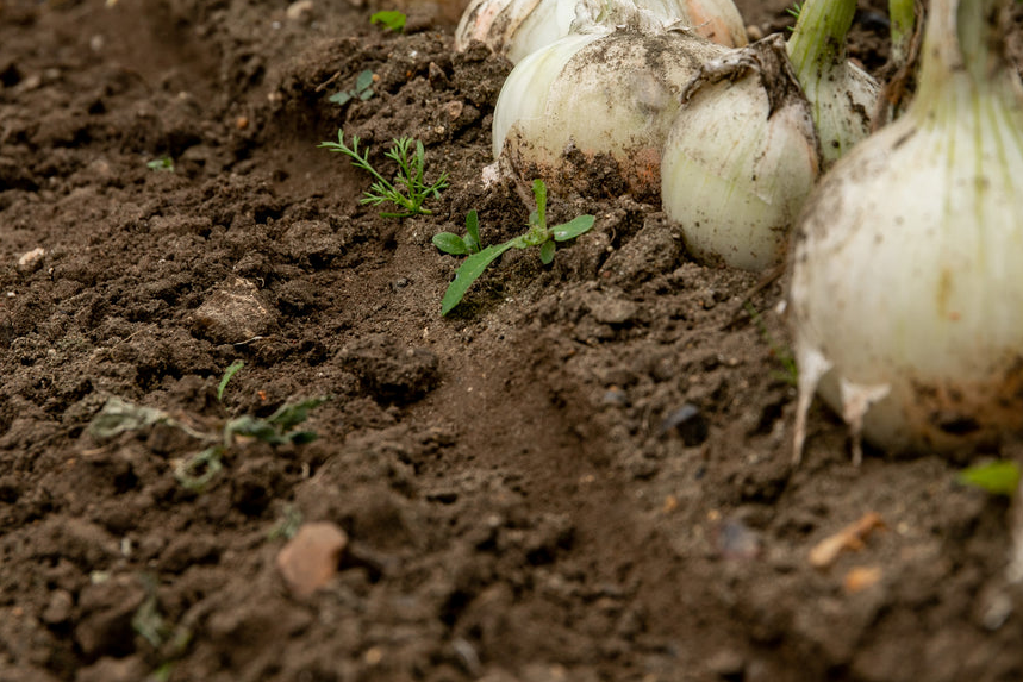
The onion at pixel <952, 229> — depth? Roughly is fine. Reply in plain English. The camera sees the onion at pixel <952, 229> at a depth of 0.46 m.
Estimate the actual length of the feathery green seedling at pixel <209, 435>. Roughly is fine. Reply in plain English. The estimated length of the feathery green seedling at pixel <209, 435> is 0.06 m.
Estimate how far from the lens the feathery green seedling at pixel <209, 435> is. Roughly is fine. Reply in plain English. In this image, the depth of the feathery green seedling at pixel <209, 435> is roughly 0.53 m.
please estimate depth for the green sprout at pixel <494, 252>
Roughly is fine. Reply in plain English. In this image, the depth of the green sprout at pixel <494, 252> is roughly 0.57 m.
